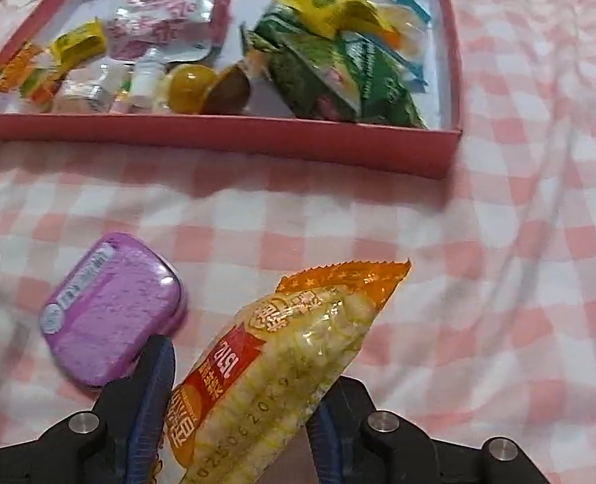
[request] Please estimate how far the purple tin at column 114, row 317 lies from pixel column 480, row 120. Tell me briefly.
[reply] 18.5 centimeters or so.
[request] Estimate depth: the shallow red tray at column 222, row 133. Answer in a sentence.
[reply] That's 16.9 centimeters.
[request] Camera distance of the purple tin at column 114, row 317? Answer in a sentence.
[reply] The depth is 13.9 centimeters.
[request] Between pixel column 573, row 380 and the orange-and-yellow snack bag at column 282, row 359, which is nearer the lens? Answer in a sentence.
[reply] The nearer one is the orange-and-yellow snack bag at column 282, row 359.
[request] What distance is pixel column 480, row 120 from the camera at? Answer in a sentence.
[reply] I'd say 18.1 centimeters.
[request] Tell me the distance from the camera to pixel column 288, row 337. Tell me briefly.
[reply] Around 8.8 centimeters.
